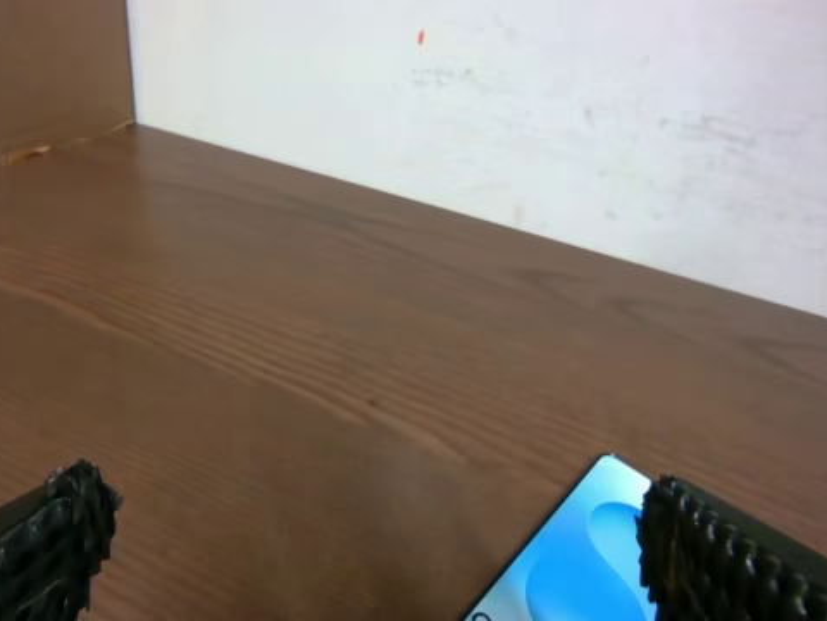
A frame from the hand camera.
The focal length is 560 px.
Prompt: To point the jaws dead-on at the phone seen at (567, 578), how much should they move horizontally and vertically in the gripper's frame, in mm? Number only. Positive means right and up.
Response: (90, -158)

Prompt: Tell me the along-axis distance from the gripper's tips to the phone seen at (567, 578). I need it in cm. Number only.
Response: 11.1

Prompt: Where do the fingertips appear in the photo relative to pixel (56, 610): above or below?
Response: above

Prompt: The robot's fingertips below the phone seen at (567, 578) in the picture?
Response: no

